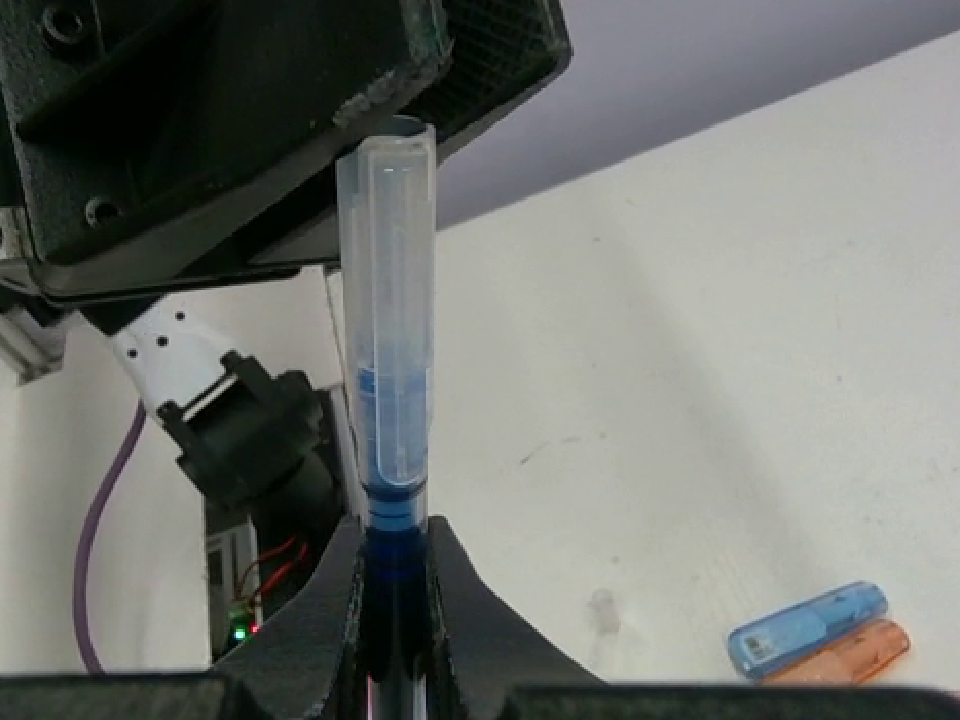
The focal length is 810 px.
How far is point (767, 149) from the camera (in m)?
0.66
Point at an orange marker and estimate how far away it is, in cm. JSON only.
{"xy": [856, 657], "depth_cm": 41.2}
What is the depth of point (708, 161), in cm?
67.4
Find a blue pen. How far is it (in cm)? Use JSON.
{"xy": [385, 175], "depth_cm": 9.0}
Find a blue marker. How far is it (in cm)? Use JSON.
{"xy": [788, 636], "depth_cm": 42.7}
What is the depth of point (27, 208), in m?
0.12
